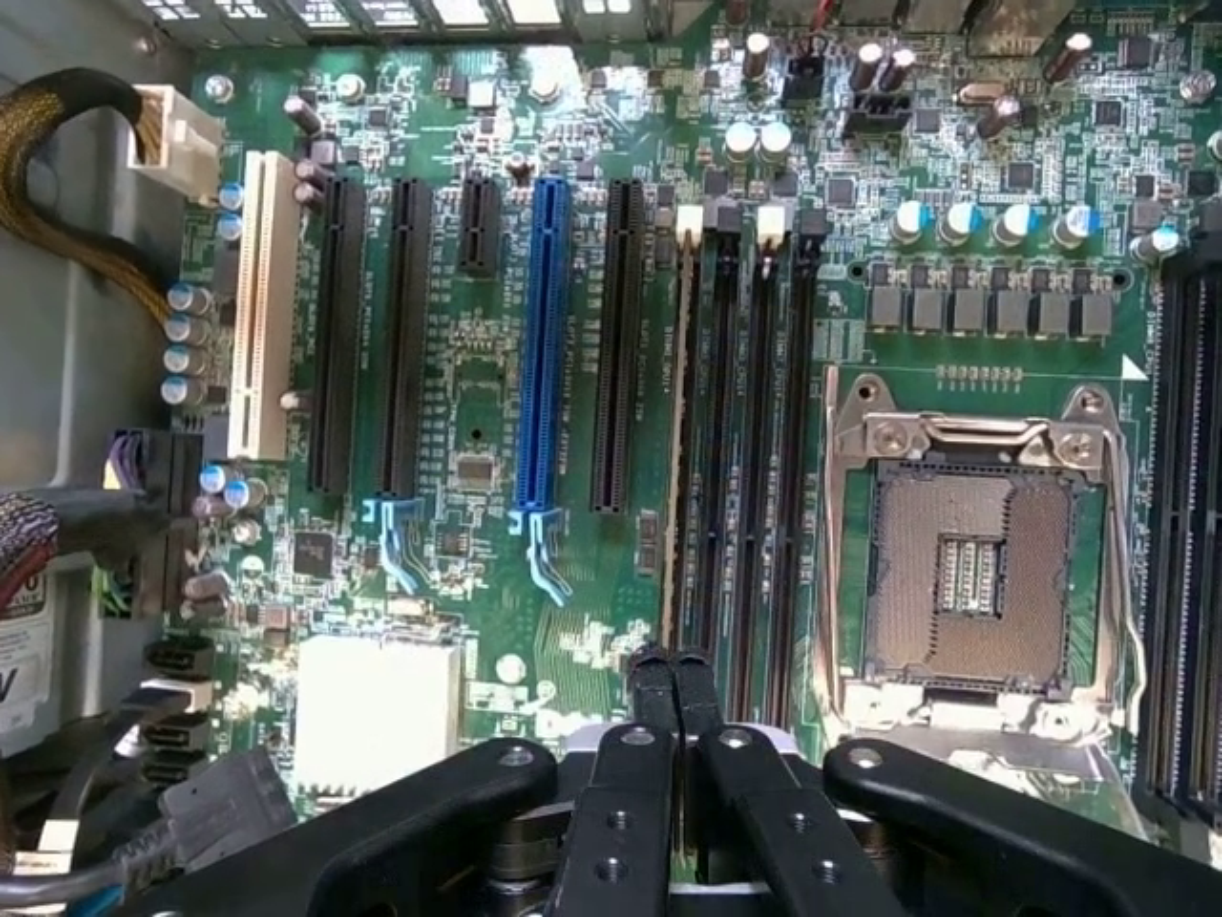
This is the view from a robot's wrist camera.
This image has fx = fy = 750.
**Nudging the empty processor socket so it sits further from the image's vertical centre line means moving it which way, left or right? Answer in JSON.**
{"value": "right"}

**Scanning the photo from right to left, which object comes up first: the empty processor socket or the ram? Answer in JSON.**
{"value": "the empty processor socket"}

